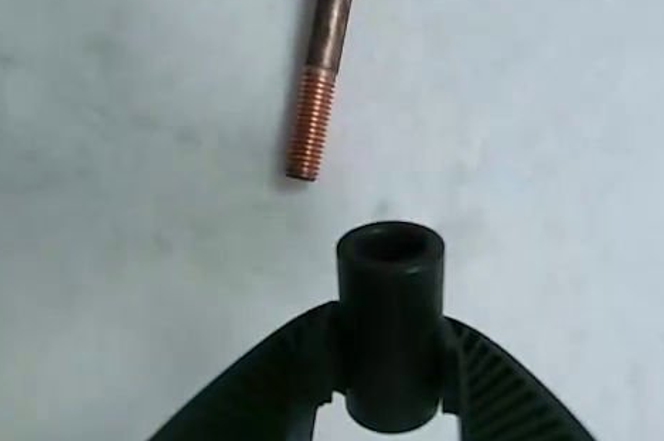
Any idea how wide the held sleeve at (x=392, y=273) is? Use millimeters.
Around 20 mm.
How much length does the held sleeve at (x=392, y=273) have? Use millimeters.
Around 43 mm.
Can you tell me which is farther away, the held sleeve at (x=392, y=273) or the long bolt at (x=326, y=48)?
The long bolt.
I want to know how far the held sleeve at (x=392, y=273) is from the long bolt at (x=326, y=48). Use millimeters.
Around 83 mm.
